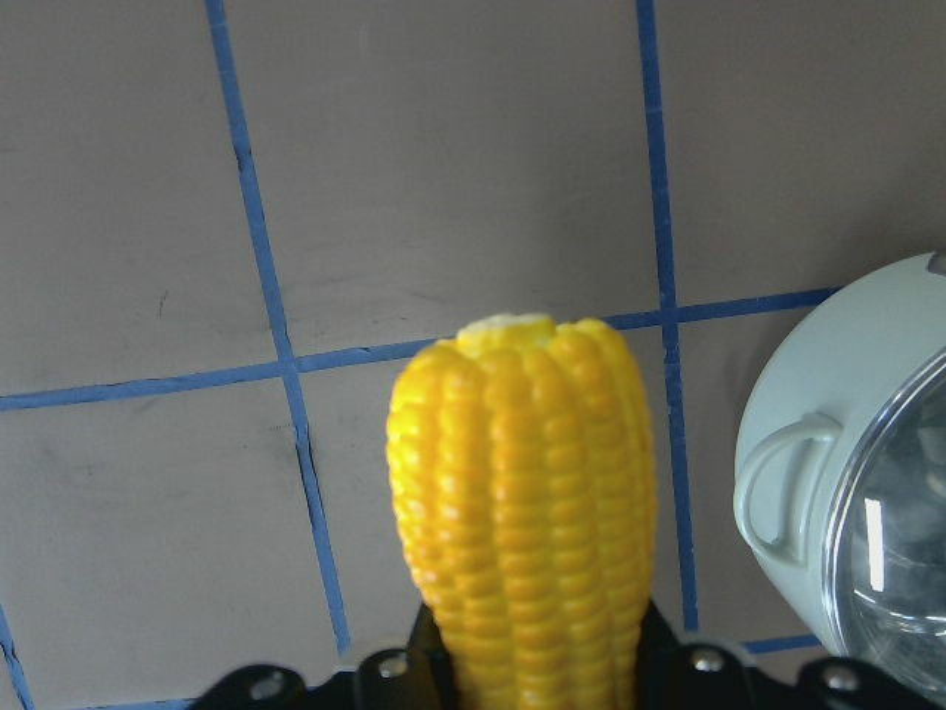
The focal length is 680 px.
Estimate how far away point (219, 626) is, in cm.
47.6
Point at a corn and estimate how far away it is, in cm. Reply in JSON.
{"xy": [523, 488], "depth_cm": 10.9}
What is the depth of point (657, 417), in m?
0.435
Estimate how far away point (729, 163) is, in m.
0.399
